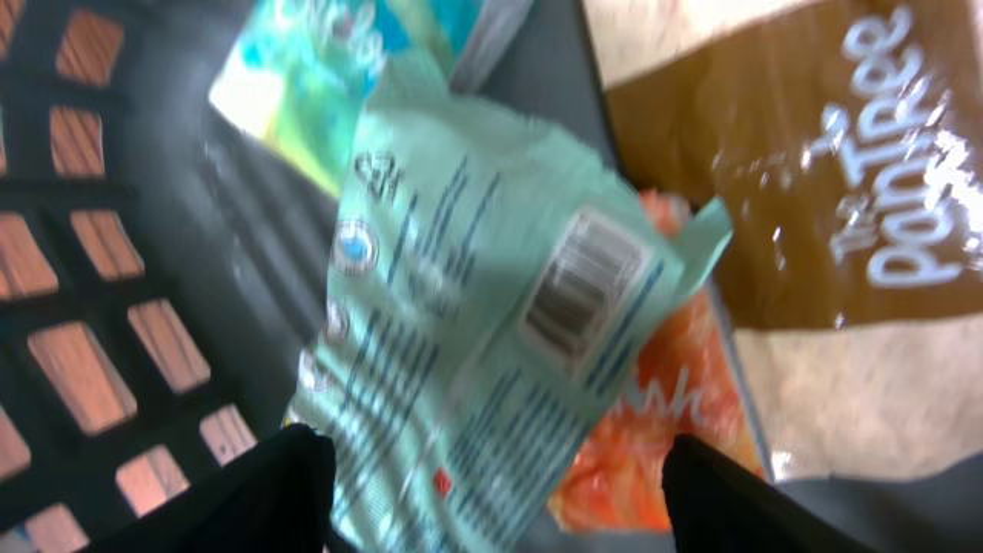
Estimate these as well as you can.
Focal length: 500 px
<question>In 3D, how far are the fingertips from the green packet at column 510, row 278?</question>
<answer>3 centimetres</answer>
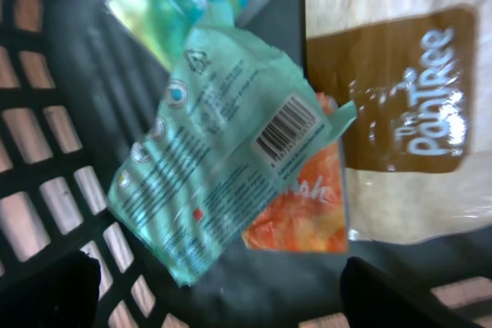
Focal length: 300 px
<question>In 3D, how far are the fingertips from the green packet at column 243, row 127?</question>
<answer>6 centimetres</answer>
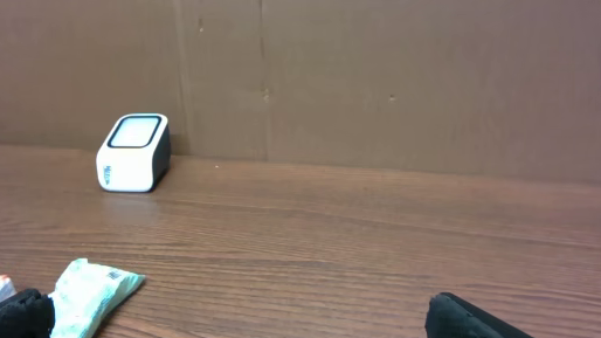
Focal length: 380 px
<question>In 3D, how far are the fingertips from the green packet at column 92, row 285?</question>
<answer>30 centimetres</answer>
